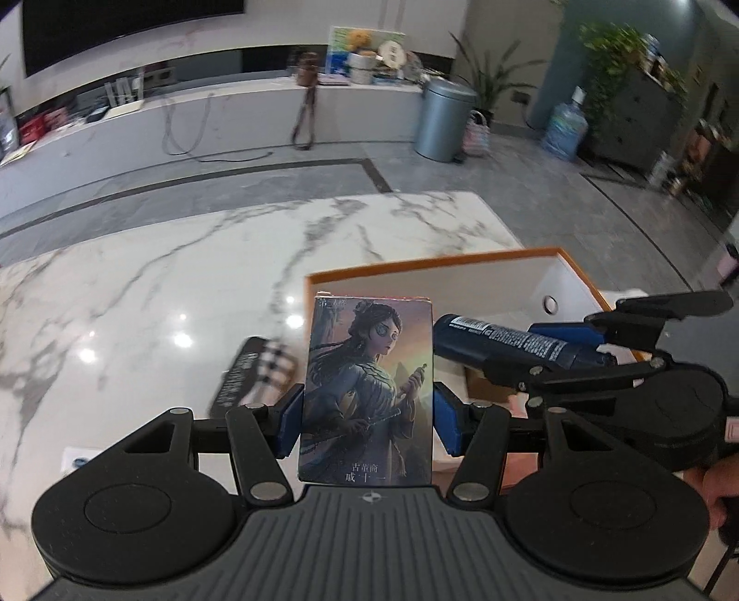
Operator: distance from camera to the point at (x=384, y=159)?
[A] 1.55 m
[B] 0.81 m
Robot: A
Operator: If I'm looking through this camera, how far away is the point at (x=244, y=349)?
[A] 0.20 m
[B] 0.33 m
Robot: B
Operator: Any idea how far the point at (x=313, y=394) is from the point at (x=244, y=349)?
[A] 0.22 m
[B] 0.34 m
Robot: A
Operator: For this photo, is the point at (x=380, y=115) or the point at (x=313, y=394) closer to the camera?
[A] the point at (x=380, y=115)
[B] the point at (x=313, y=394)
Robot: B
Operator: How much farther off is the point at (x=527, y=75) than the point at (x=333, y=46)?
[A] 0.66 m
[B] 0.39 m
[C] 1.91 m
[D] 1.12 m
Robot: B
